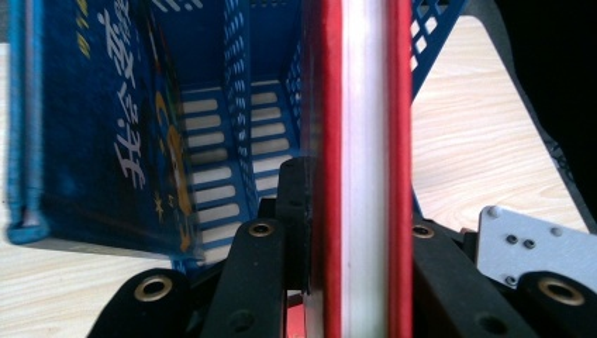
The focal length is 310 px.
Q: Compute the depth of the blue book located at column 106, row 127 in camera coordinates.
A: About 11.0 centimetres.
Q: Camera-to-spot at pixel column 421, row 116 range?
A: About 46.9 centimetres.
Q: How far into the scene is the spot at pixel column 221, row 175, counting from the camera?
A: About 37.6 centimetres.
Q: Find the distance between the spot at pixel column 104, row 264 and the camera.
A: About 32.2 centimetres.
Q: Estimate, in the real 3D scene, the distance from the blue book located at column 106, row 127 to the spot at pixel column 256, row 116.
A: About 30.6 centimetres.
Q: Is the spot at pixel column 547, row 245 at less than 7.1 centimetres from the camera? Answer yes or no.
A: No.
Q: Depth-wise, the spot at pixel column 96, row 82 or the spot at pixel column 256, row 116: which comes first?
A: The spot at pixel column 96, row 82.
